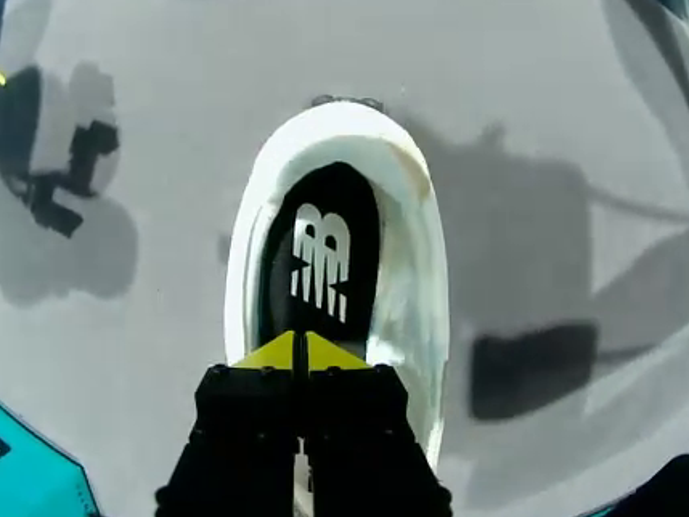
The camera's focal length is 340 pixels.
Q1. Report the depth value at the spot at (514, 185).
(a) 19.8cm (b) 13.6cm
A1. (a) 19.8cm

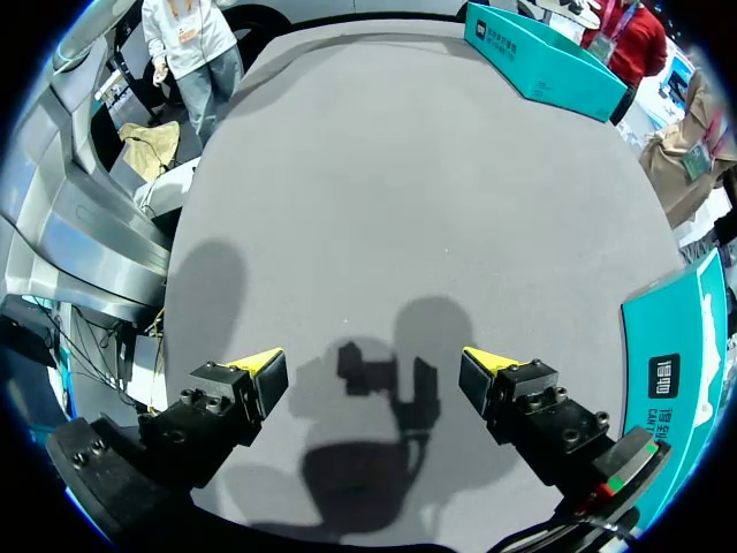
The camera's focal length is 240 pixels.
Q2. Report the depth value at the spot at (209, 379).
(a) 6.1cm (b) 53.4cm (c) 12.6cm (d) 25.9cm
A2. (a) 6.1cm

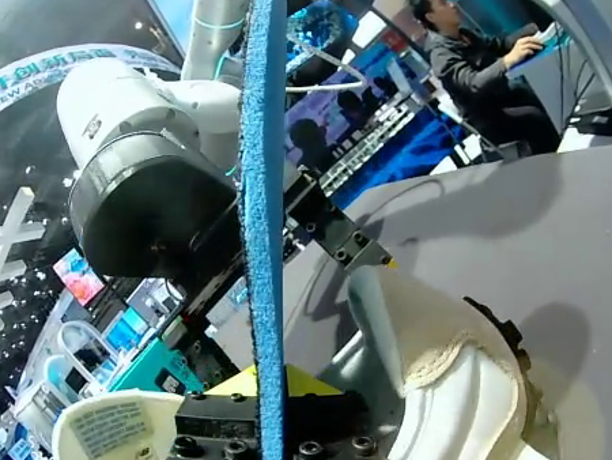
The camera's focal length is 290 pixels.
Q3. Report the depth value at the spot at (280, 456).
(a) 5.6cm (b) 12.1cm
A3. (a) 5.6cm

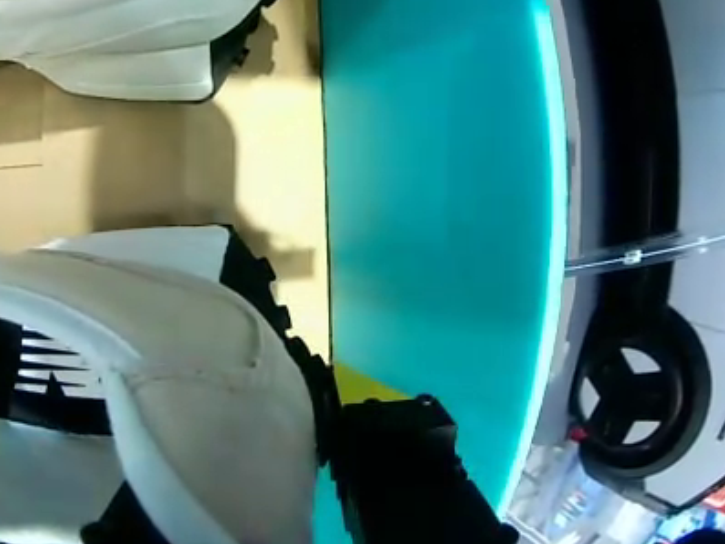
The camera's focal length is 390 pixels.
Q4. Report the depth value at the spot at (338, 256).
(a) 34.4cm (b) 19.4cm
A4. (b) 19.4cm

